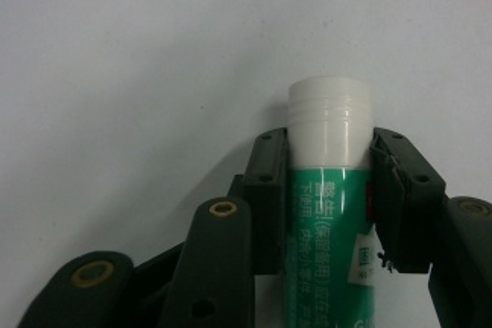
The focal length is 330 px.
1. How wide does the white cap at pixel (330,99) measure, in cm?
2
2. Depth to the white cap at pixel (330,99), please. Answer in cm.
8
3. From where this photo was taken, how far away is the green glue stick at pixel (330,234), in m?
0.07
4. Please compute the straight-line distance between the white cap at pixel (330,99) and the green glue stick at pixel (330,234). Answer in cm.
3
